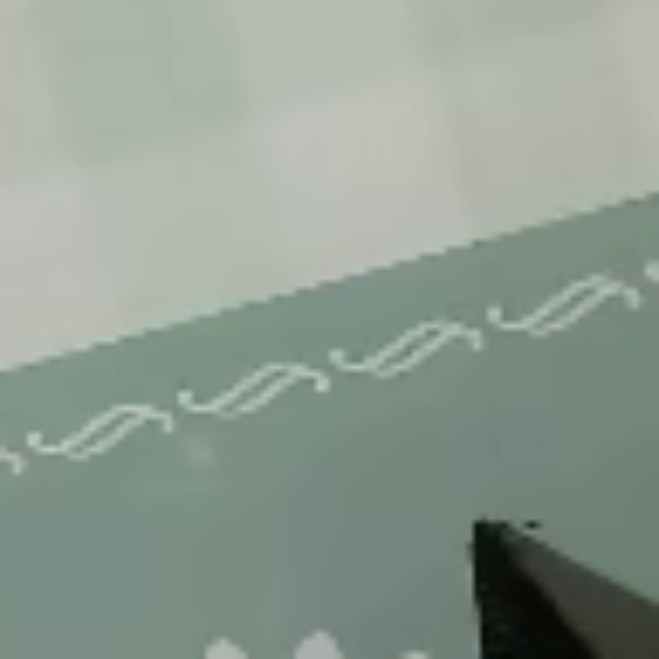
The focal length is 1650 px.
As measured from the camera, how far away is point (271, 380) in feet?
1.178

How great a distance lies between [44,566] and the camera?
0.361 m

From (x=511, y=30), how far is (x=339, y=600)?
5.05 inches

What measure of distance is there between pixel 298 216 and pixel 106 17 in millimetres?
59

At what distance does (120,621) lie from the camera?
363 millimetres

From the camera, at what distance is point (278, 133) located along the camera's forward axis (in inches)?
13.93

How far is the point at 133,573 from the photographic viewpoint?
36.2cm

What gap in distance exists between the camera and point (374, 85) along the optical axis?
35.4cm

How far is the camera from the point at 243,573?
363 mm

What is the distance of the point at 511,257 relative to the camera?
358mm

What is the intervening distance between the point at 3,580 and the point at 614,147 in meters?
0.162

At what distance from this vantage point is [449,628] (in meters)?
0.365

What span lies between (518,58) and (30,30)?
0.104 metres

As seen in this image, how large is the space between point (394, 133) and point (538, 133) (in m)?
0.030

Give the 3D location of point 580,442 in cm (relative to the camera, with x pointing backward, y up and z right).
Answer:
(-36.3, -2.4, 5.4)

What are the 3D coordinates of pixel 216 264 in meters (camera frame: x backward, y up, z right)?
(-0.356, 0.014, -0.024)

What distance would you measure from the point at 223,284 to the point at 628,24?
0.333ft

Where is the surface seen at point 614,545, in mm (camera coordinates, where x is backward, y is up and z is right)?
(-365, -47, 61)
